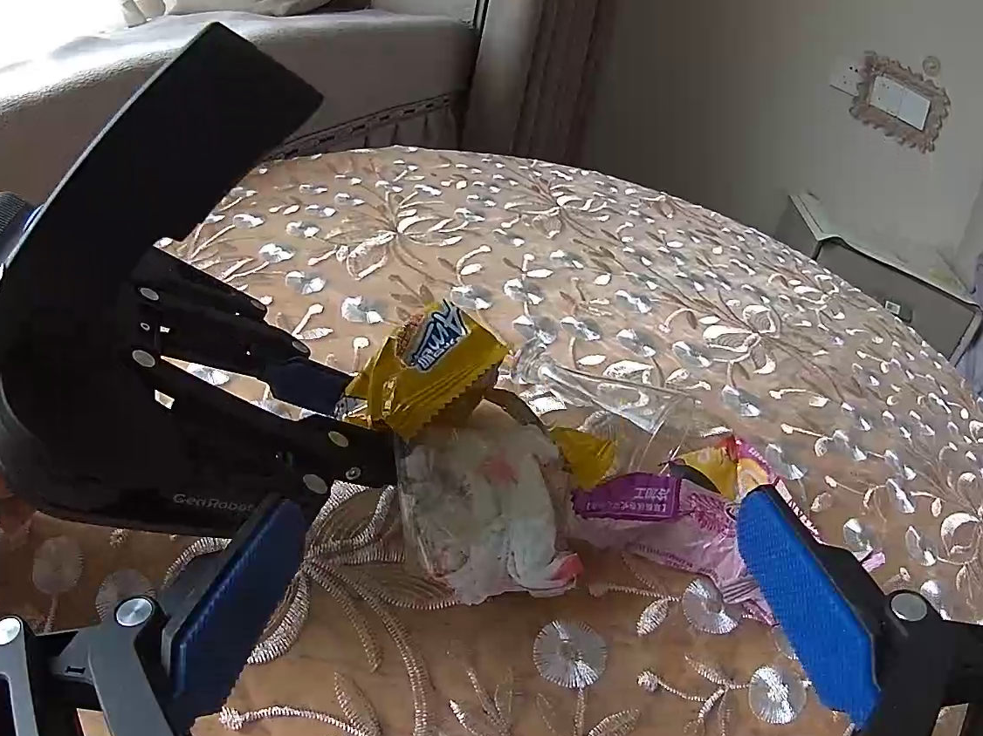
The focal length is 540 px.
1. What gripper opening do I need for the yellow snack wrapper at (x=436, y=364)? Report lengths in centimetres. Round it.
4 cm
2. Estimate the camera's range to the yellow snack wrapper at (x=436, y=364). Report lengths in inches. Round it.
7 in
